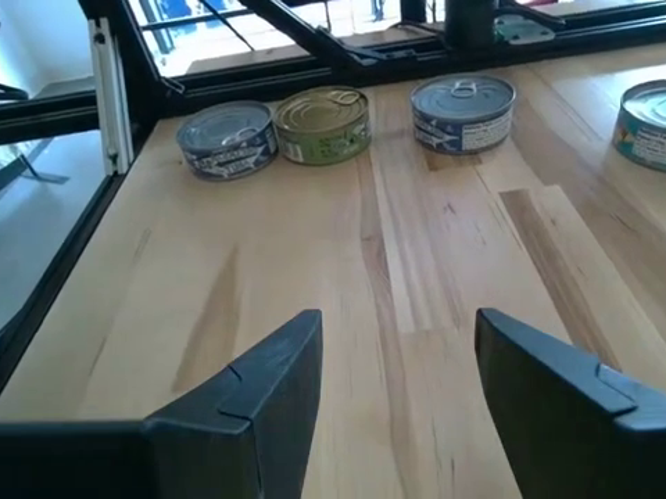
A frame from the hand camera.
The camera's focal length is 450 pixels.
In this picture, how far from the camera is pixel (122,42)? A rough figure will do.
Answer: 18 in.
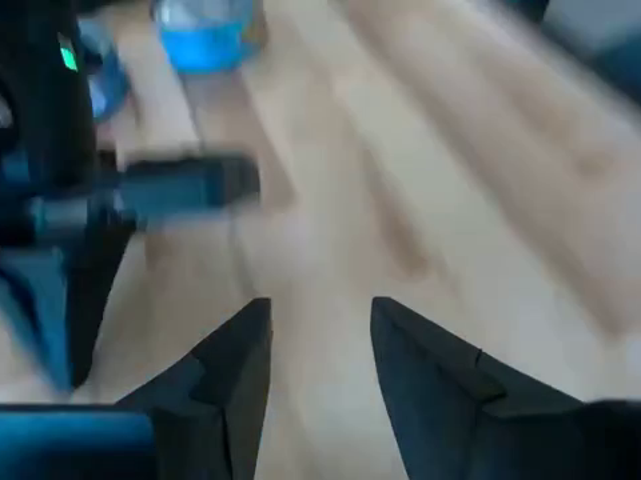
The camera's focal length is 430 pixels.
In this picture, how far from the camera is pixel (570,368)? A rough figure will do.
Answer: 7 in.
